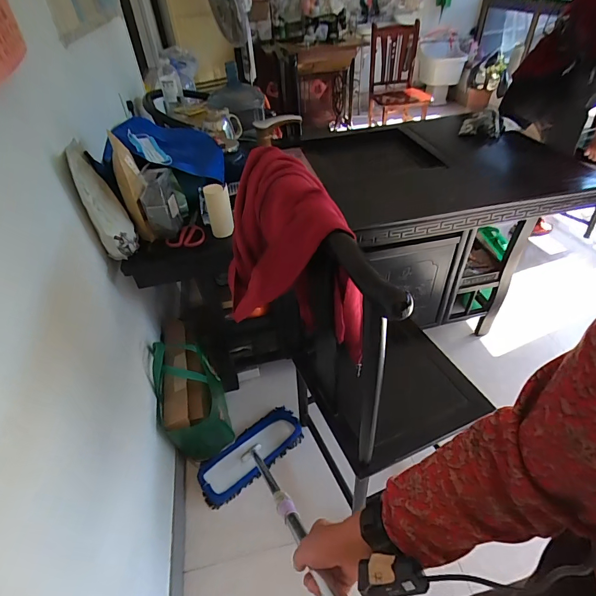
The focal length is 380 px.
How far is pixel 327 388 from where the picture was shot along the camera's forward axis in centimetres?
104.6

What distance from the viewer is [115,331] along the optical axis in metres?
1.05

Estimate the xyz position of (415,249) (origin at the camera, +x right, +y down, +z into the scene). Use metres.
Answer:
(0.384, -0.160, 1.239)

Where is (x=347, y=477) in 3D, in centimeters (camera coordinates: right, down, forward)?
(14.7, 53.0, 111.8)

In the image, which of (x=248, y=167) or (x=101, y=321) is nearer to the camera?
(x=248, y=167)

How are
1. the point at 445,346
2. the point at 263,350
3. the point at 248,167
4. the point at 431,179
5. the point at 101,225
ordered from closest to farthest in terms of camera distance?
the point at 248,167, the point at 101,225, the point at 431,179, the point at 263,350, the point at 445,346

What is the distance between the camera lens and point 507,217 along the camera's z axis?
1.16 metres

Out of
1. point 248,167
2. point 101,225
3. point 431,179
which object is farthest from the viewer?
point 431,179

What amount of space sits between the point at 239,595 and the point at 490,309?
1.37 m

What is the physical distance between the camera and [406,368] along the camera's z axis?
0.99 metres

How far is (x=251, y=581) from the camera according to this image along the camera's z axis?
109.1 cm

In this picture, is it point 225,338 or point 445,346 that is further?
point 445,346

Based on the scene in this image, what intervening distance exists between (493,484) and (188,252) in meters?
0.85

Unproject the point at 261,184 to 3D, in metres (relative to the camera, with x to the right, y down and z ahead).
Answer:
(-0.065, -0.199, 0.667)

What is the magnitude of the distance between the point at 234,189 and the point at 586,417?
116.3 centimetres

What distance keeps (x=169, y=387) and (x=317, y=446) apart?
0.54m

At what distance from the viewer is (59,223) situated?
2.768ft

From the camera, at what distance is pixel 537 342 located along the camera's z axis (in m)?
1.62

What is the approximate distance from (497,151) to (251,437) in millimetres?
1450

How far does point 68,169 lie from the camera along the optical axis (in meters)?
0.85

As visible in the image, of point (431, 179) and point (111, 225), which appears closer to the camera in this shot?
point (111, 225)

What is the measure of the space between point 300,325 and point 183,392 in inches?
17.22

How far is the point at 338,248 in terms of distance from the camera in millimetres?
536
